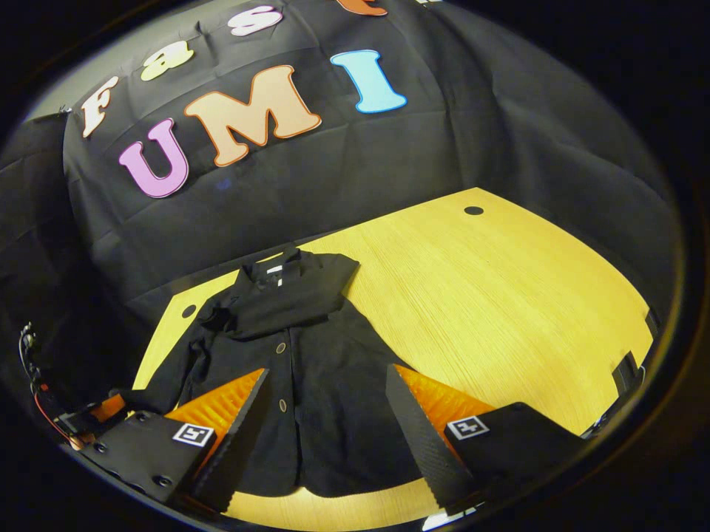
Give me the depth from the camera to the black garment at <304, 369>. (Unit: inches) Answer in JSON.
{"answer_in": 12.3}
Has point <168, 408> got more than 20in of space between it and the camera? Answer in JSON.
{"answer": false}
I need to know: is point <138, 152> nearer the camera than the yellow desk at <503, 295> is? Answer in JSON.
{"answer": false}
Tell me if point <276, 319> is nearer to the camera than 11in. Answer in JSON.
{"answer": false}
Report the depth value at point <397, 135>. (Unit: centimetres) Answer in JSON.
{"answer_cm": 65.3}
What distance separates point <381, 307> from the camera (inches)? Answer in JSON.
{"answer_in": 15.9}
